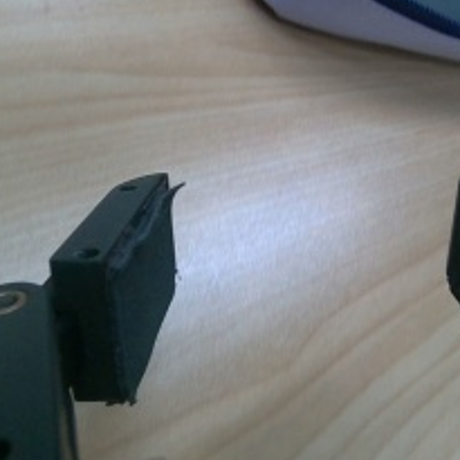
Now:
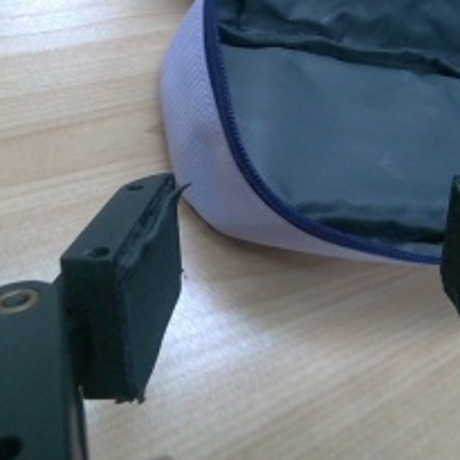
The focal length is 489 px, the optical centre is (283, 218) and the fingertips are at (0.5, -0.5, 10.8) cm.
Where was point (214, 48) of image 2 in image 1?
out of view
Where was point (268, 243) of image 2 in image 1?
[322, 27]
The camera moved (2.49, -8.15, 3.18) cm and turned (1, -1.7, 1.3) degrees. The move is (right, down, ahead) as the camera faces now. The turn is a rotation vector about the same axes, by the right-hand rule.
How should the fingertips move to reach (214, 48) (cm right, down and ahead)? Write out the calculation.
In image 1: out of view, so can't triangulate
Depth by eye ≈ 15.0 cm
Right of the camera = (x - centre x) * depth / focal length = (214 - 283) * 15.0 / 489 = -2.1 cm
Down from the camera = (y - centre y) * depth / focal length = (48 - 218) * 15.0 / 489 = -5.2 cm
From the fingertips = (right, down, depth) - fingertips = (-2.1, -5.2, 15.0) - (0.5, -0.5, 10.8) = (-2.6, -4.7, 4.2) cm
Between the fingers? no
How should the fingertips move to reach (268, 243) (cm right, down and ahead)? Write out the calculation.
In image 1: (322, 27)
Lens distortion: small
Corrected for the turn = (322, 27) rotated by (-1, 1.7, -1.3) degrees = (332, 35)
Parallax in y = 35 - 243 = -208 px
Pixels from centre = 35 - 218 = -183 px
Depth = (focal length * move down - pixels from centre * move ahead) / parallax = (489 * (-8.15) - (-183) * 3.18) / (-208) = (-3985.35 - (-581.94)) / (-208) = -3403.41 / (-208) = 16.4 cm
Right of the camera = (x - centre x) * depth / focal length = (268 - 283) * 16.4 / 489 = -0.5 cm
Down from the camera = (y - centre y) * depth / focal length = (243 - 218) * 16.4 / 489 = 0.8 cm
From the fingertips = (right, down, depth) - fingertips = (-0.5, 0.8, 16.4) - (0.5, -0.5, 10.8) = (-1.0, 1.3, 5.6) cm
Between the fingers? no
